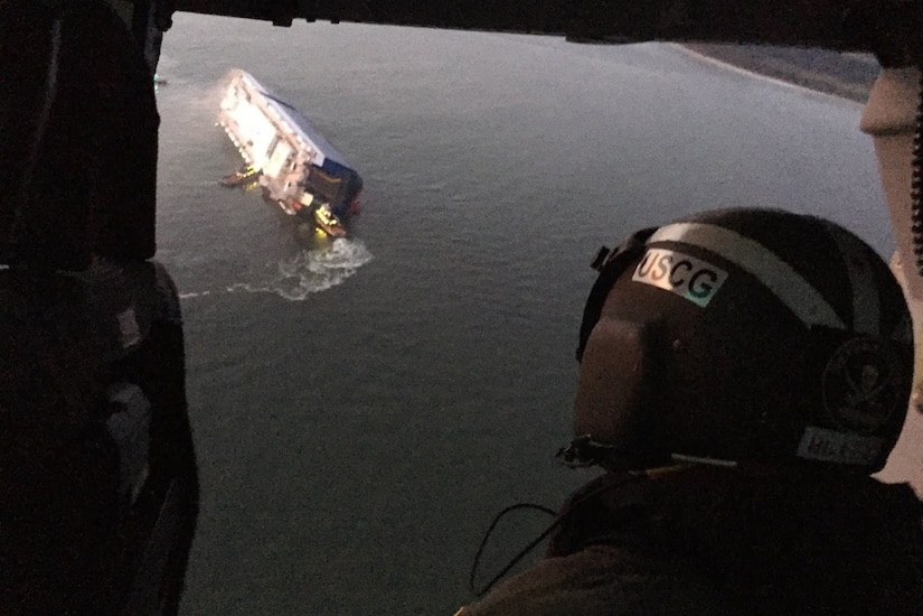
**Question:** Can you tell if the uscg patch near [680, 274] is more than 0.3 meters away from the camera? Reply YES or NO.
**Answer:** YES.

